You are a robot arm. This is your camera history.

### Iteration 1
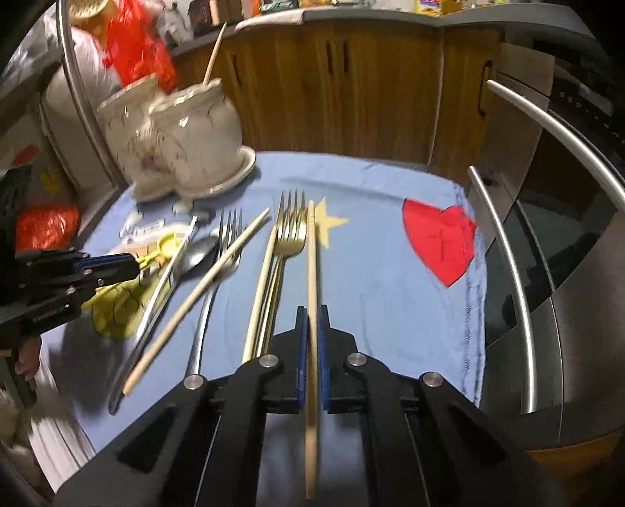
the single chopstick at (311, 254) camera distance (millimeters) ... 168
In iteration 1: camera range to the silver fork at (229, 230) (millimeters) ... 206

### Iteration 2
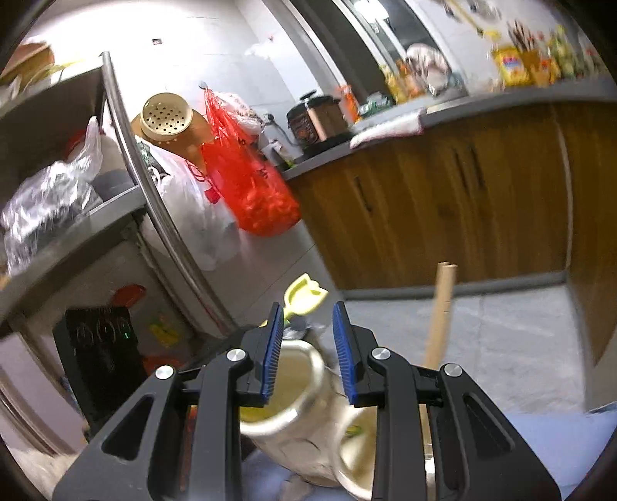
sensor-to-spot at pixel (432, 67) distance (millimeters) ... 711
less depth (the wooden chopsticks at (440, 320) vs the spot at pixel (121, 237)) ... wooden chopsticks at (440, 320)
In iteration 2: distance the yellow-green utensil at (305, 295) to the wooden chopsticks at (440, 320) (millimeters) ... 83
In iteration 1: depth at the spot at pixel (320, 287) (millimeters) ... 161
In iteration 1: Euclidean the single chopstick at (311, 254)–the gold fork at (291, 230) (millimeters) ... 38
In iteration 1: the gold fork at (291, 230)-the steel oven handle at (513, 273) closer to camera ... gold fork
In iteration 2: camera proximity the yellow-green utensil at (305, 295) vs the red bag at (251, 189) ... yellow-green utensil
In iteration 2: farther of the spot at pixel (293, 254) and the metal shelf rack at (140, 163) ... spot at pixel (293, 254)
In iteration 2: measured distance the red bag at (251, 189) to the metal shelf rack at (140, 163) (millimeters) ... 510
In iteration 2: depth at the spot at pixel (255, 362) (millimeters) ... 75
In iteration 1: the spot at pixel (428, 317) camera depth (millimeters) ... 135
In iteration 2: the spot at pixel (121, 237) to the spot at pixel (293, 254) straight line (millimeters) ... 744
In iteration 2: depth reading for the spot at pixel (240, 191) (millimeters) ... 796
